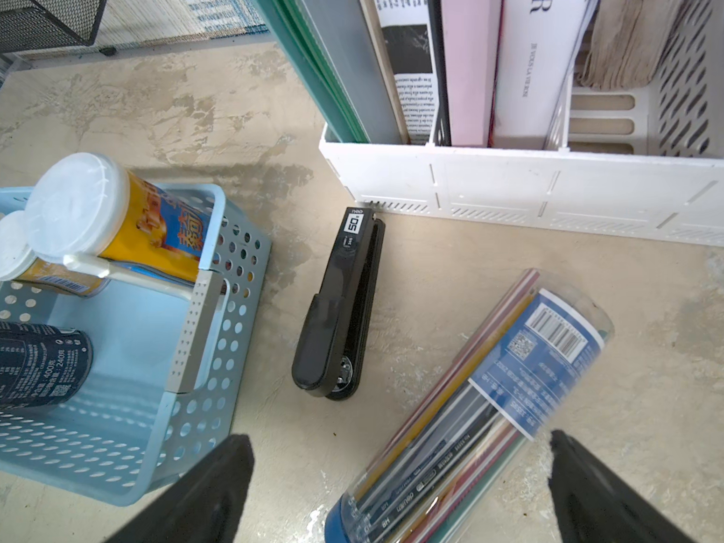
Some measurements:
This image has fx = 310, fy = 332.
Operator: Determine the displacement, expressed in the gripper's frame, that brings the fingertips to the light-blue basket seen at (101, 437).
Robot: You'd move 27.2 cm left, 16.2 cm down and 13.0 cm forward.
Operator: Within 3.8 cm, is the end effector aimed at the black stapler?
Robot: no
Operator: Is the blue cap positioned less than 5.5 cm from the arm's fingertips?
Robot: no
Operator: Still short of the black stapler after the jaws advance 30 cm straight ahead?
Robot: no
